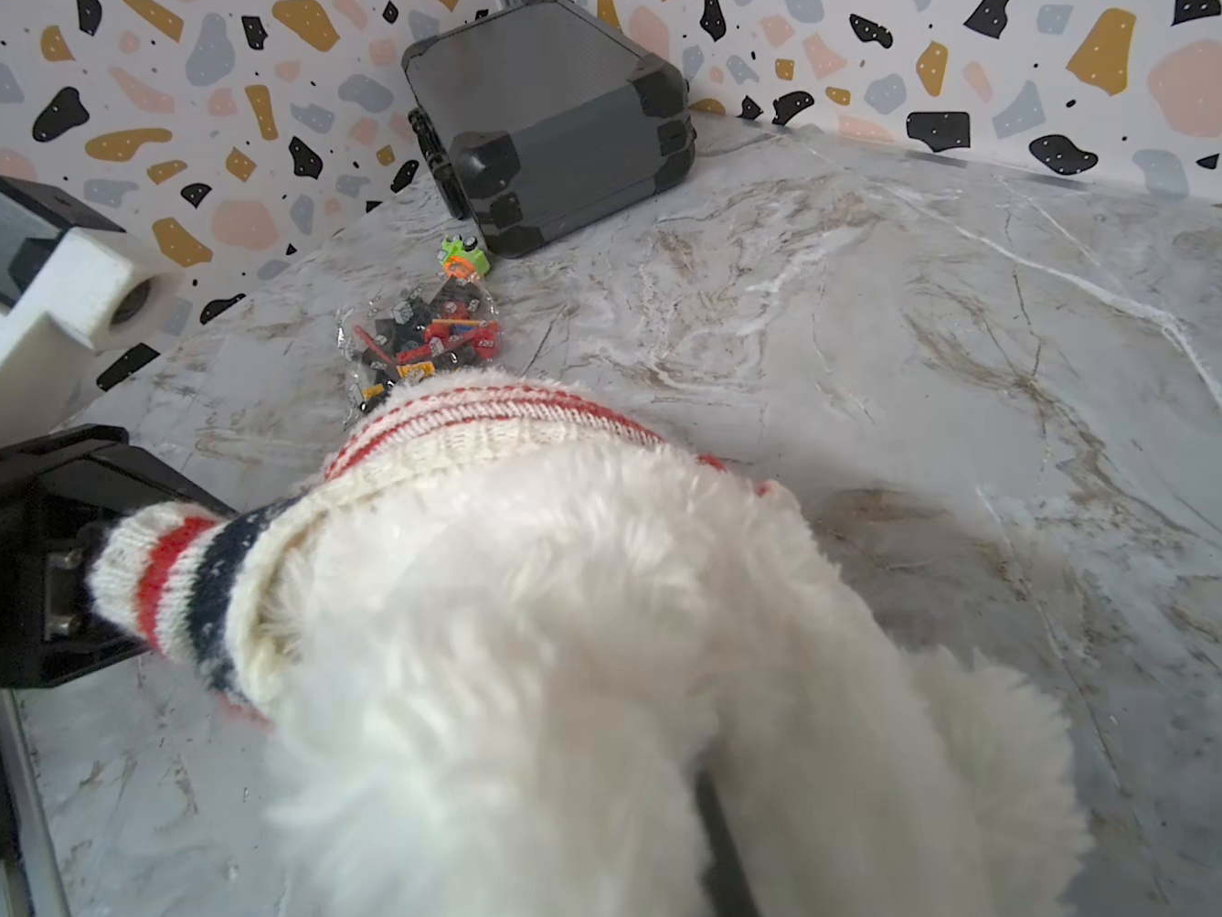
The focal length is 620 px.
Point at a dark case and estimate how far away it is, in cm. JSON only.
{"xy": [553, 116], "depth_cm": 50.9}
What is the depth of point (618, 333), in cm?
47.3
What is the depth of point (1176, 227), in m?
0.426
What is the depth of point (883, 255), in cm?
46.8
